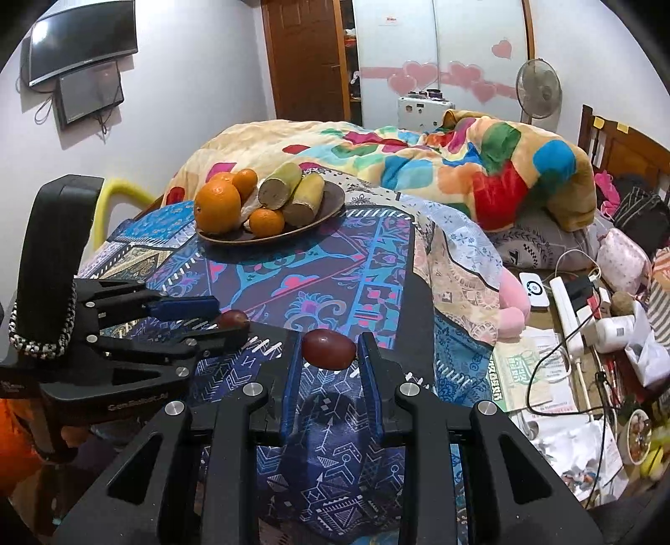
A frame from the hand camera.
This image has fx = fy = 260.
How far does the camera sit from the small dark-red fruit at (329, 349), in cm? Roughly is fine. Looks like 12 cm.
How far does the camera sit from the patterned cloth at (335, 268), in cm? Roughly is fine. Looks like 23 cm.
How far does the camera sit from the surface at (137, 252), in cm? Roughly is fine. Looks like 32 cm.
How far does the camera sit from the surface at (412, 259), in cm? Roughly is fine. Looks like 24 cm.
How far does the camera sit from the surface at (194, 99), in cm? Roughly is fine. Looks like 140 cm.
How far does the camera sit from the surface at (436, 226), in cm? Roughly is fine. Looks like 38 cm.
